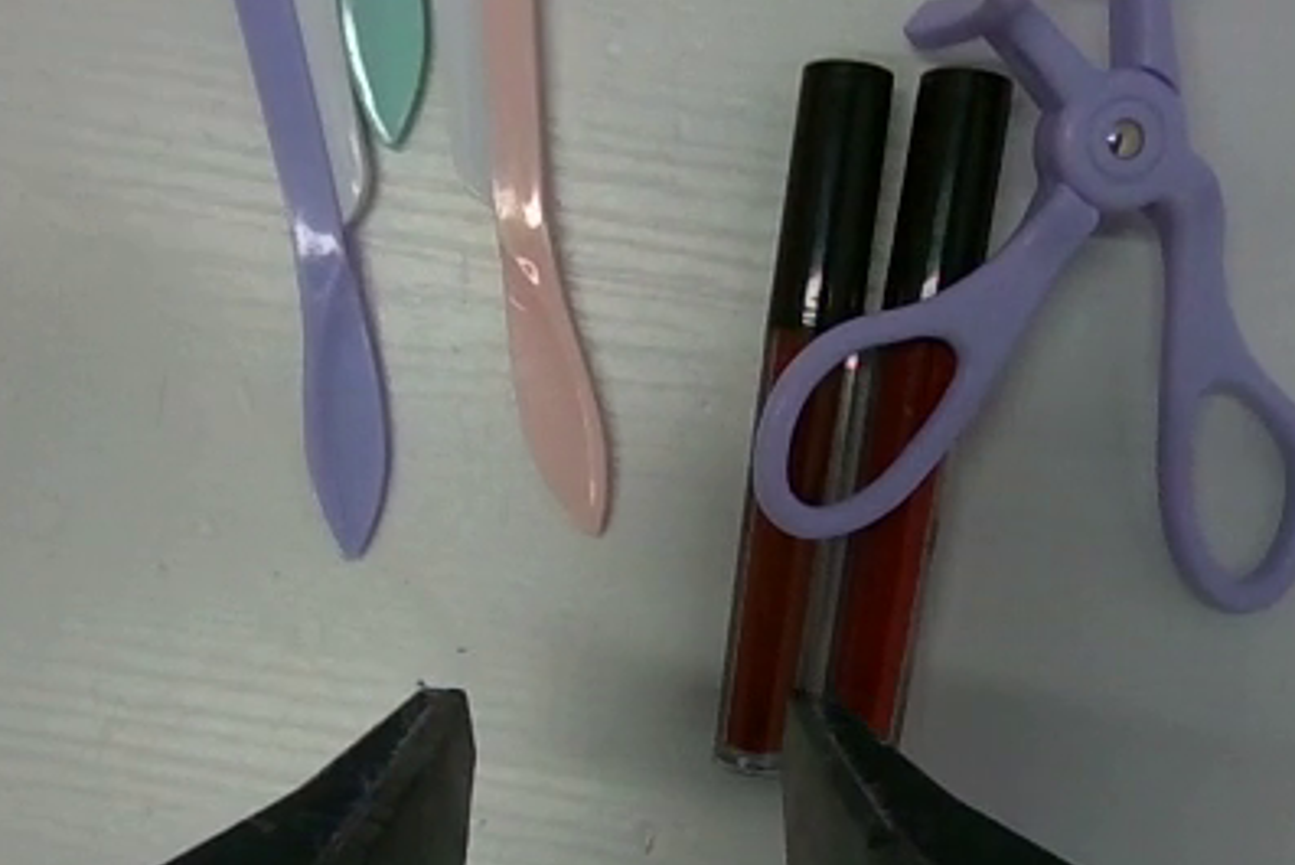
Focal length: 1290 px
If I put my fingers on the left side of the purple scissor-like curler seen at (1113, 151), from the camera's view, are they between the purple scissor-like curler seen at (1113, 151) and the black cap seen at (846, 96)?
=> yes
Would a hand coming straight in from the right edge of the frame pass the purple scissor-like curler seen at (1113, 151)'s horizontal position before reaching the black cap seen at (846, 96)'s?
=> yes
